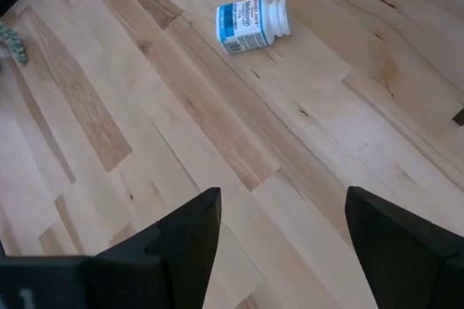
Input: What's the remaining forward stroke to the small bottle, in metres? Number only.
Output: 0.260
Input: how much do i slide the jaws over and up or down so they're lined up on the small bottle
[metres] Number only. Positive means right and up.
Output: -0.020, +0.081
